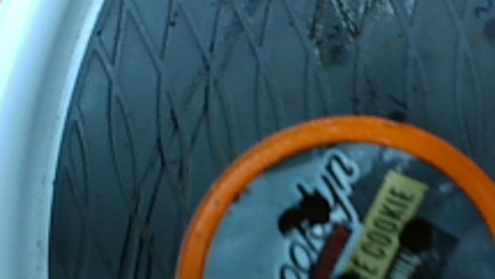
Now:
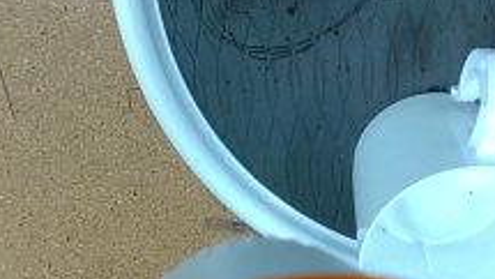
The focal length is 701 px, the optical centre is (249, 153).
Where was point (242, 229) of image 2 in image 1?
out of view
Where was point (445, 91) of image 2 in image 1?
out of view
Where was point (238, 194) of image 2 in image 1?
out of view
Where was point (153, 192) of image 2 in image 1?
out of view
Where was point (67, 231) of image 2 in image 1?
out of view
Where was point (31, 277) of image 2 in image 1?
out of view
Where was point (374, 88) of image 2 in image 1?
out of view
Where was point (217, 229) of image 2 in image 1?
out of view
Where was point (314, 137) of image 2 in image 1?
out of view
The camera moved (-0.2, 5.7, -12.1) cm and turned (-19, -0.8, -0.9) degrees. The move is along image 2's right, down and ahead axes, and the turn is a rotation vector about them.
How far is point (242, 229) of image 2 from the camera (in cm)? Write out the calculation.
In image 1: out of view, so can't triangulate
Estimated depth ≈ 53.0 cm
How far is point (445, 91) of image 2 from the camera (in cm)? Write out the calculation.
In image 1: out of view, so can't triangulate
Estimated depth ≈ 28.9 cm
